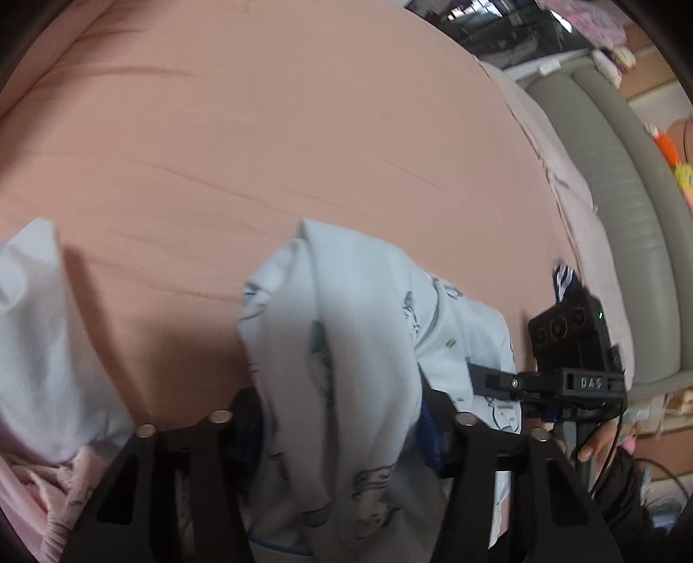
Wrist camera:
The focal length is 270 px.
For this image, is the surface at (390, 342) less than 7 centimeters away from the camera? no
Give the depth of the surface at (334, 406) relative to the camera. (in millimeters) Close to 88 millimeters.
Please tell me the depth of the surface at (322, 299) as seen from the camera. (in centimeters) The depth is 9.1 centimeters.
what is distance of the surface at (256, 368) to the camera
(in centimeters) I'd estimate 9.4 centimeters.
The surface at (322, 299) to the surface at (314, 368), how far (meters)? roughly 0.024 meters
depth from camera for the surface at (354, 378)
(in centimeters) Roughly 8.6 centimeters.
